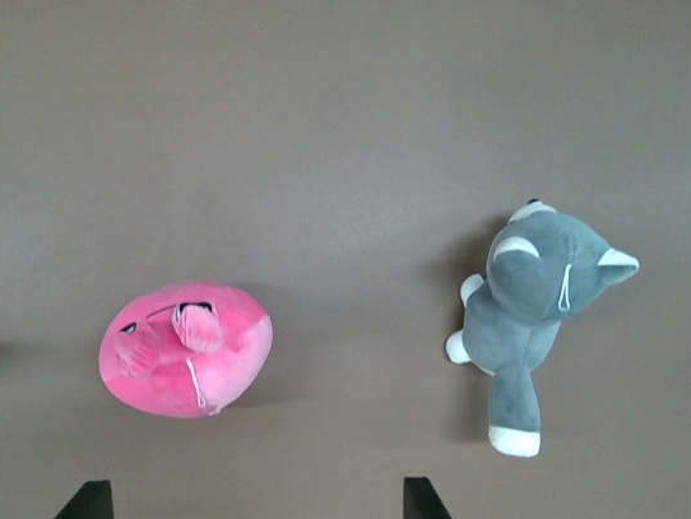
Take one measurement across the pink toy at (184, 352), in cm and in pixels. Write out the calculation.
True span ≈ 13.9 cm
Opposite edges: (174, 415), (196, 282)
Apparent span = √((196 − 174)² + (415 − 282)²) = 135 px
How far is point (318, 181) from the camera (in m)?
0.606
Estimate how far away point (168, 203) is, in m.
0.606
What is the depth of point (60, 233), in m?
0.608
